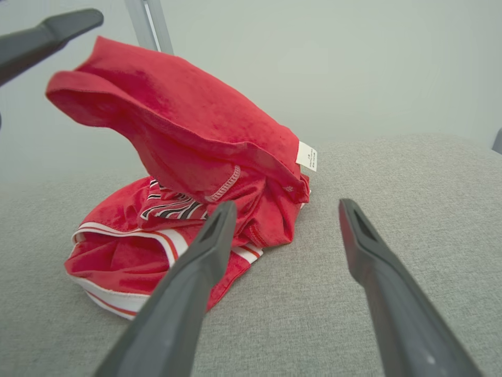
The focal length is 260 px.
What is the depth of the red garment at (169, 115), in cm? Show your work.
True span ≈ 20.4 cm
Endpoints: (91, 54), (296, 214)
Span in pixels = √((296 − 91)² + (214 − 54)²) = 260 px
Depth = focal length × true span ÷ span in pixels = 260 × 20.4 ÷ 260 = 20.4 cm
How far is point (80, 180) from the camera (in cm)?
41.5
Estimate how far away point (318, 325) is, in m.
0.188
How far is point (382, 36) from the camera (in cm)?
64.6
